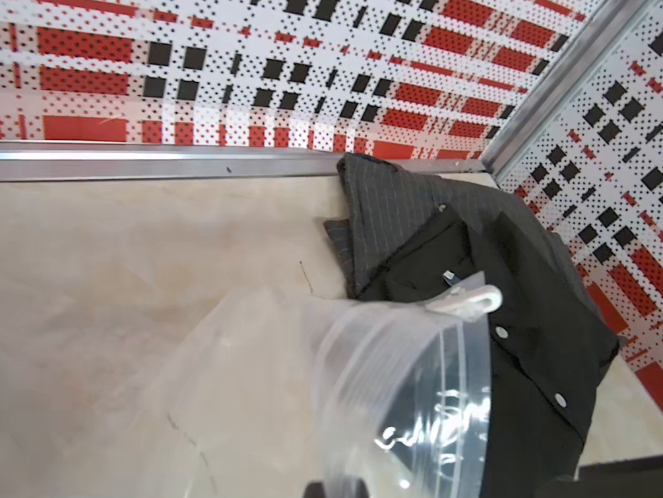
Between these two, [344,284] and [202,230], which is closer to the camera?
[202,230]

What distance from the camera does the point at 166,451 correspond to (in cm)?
26.9

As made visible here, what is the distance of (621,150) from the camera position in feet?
1.88

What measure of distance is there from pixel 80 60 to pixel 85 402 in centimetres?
25.3

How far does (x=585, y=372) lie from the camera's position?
1.465ft

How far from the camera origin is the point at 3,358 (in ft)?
0.86

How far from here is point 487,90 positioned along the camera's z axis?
23.23 inches

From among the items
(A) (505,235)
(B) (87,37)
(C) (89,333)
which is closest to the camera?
(C) (89,333)

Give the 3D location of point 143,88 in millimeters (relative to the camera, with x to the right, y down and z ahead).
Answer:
(-171, -137, 404)

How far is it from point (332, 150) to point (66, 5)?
0.976 ft

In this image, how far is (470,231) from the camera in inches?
18.92

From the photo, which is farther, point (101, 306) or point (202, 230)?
point (202, 230)

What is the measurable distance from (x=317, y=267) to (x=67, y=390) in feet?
0.69

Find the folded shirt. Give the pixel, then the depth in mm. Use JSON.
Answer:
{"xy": [479, 246], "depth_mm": 473}

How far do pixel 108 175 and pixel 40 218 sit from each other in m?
0.07

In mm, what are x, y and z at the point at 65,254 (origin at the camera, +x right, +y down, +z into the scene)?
(-188, 4, 314)

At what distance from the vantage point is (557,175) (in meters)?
0.64

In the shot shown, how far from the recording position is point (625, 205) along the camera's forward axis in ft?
1.88
